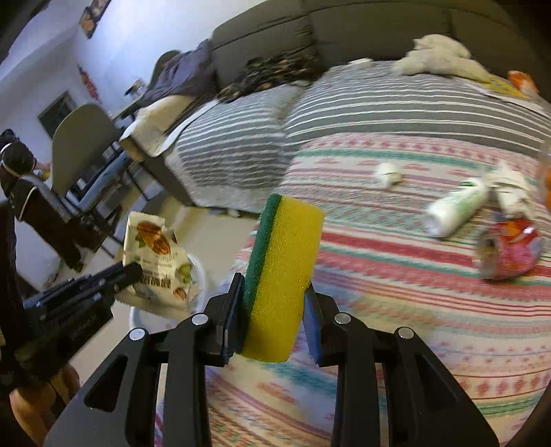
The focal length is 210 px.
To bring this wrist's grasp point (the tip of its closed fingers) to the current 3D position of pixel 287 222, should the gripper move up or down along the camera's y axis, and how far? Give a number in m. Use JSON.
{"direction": "up", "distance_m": 0.039}

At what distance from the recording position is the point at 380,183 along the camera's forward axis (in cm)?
24.9

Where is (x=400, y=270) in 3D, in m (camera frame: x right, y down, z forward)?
(0.126, 0.042, 0.177)

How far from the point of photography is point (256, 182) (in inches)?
23.03

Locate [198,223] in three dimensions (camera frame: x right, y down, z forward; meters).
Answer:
(-0.330, -0.017, 0.924)

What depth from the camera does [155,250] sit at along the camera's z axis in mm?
189

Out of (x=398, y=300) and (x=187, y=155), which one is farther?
(x=187, y=155)

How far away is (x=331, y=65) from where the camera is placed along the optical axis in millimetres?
620

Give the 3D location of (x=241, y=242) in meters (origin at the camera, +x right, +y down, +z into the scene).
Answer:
(-0.104, 0.053, 0.748)

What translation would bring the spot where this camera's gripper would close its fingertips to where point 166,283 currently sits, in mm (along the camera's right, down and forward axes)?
(-102, 17, 53)

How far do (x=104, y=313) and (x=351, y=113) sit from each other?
44.4cm

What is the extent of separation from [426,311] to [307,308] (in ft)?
0.467

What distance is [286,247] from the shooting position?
100mm

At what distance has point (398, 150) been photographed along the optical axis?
27.0 cm

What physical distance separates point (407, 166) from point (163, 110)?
88.9cm

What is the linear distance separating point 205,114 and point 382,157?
640mm

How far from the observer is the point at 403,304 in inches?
6.20

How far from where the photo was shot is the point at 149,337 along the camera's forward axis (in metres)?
0.062

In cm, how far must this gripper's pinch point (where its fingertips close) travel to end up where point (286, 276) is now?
3.4

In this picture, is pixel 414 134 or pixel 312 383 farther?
pixel 414 134

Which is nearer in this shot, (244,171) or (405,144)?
(405,144)

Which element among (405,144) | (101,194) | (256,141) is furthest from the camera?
(101,194)

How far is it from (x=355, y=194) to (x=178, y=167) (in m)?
0.663

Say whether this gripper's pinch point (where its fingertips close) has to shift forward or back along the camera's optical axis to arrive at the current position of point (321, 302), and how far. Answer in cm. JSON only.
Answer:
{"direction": "back", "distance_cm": 4.2}

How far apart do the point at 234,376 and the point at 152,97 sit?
1085 millimetres

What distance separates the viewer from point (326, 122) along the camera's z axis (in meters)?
0.367

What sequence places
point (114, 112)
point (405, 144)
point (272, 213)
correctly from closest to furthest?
1. point (272, 213)
2. point (405, 144)
3. point (114, 112)
